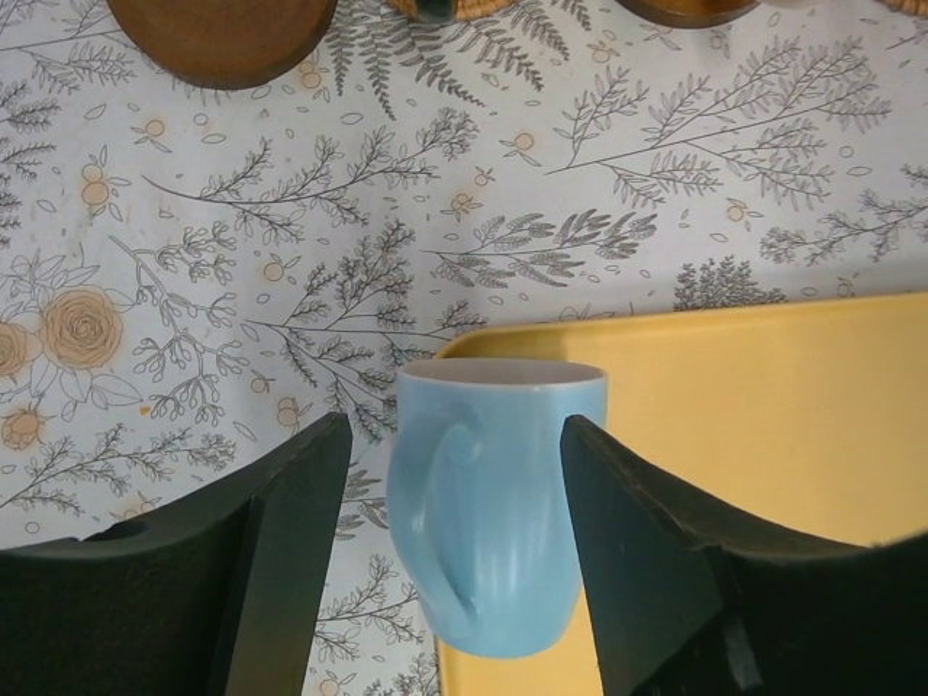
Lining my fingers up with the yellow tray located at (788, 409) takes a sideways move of 6 in right.
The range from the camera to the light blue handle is 7 in.
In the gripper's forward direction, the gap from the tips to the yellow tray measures 3 in.
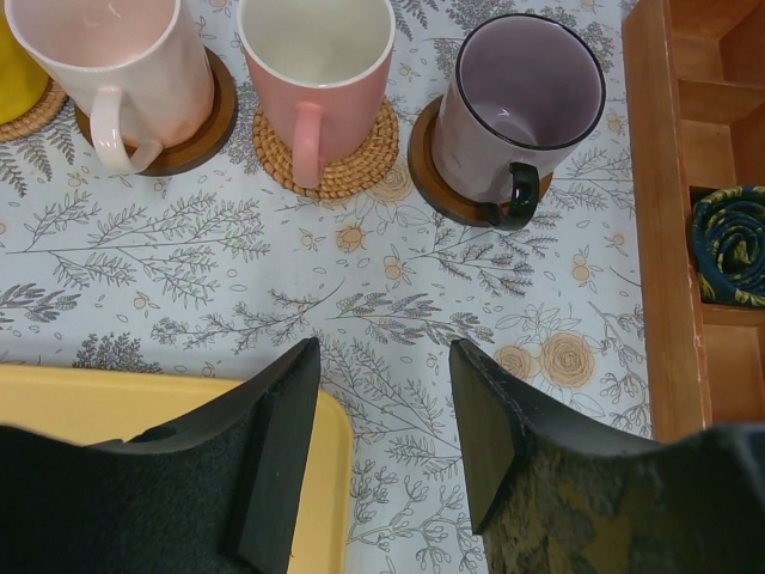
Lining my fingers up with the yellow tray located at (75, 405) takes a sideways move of 7 in left.
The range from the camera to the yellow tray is 11 in.
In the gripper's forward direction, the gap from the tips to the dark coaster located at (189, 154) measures 8 in.
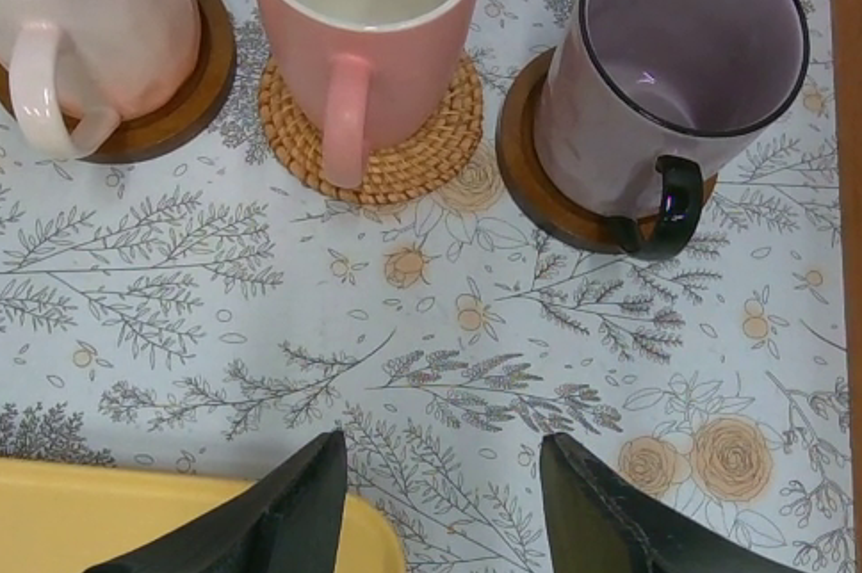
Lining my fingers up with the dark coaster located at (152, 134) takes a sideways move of 5 in left.
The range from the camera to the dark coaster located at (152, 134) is 12 in.
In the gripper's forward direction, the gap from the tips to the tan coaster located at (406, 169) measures 8 in.
